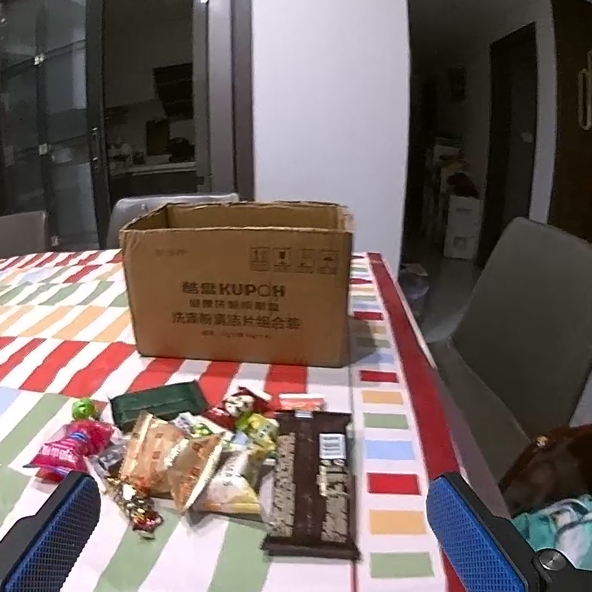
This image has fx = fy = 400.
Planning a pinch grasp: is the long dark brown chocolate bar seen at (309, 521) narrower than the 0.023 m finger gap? No
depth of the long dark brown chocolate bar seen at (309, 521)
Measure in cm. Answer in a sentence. The long dark brown chocolate bar seen at (309, 521) is at a depth of 23.1 cm.
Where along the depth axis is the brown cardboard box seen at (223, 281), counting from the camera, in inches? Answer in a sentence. From where the picture was taken, the brown cardboard box seen at (223, 281) is about 14.8 in away.
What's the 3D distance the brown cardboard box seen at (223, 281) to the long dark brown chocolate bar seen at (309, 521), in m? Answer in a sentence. The segment joining the brown cardboard box seen at (223, 281) and the long dark brown chocolate bar seen at (309, 521) has a length of 0.235 m.
